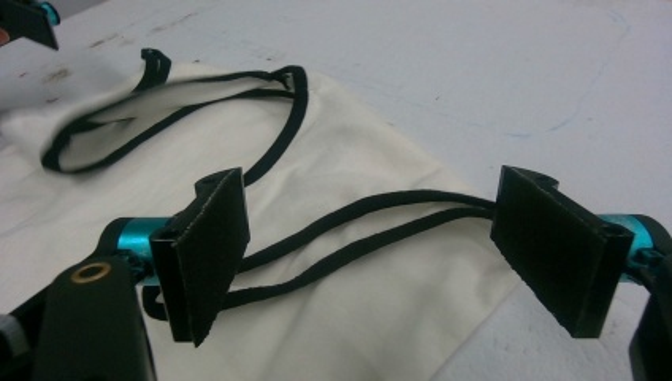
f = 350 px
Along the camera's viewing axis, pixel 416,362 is 12.6 centimeters out.
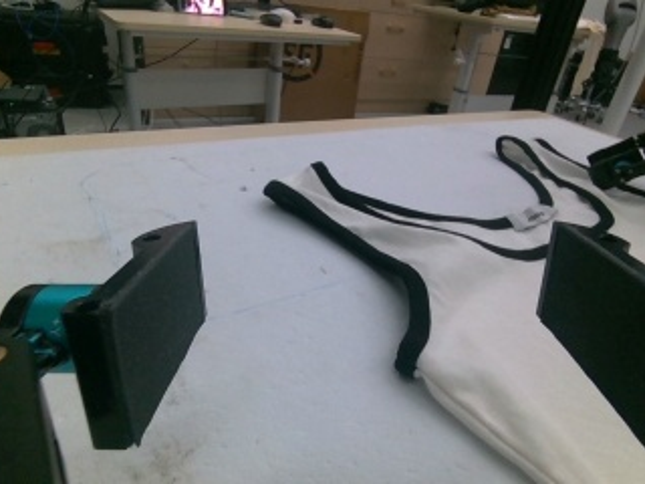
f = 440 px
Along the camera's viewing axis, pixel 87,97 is 234.0 centimeters out.
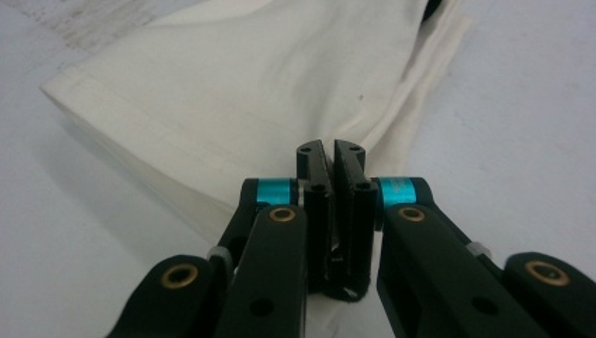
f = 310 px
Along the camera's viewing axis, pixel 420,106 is 15.8 centimeters out.
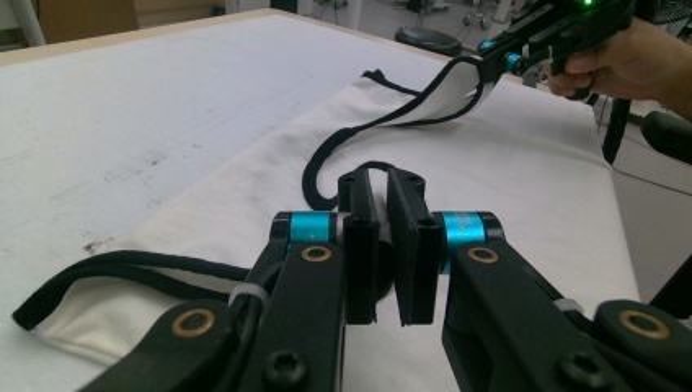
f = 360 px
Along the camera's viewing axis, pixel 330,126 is 30.7 centimeters out.
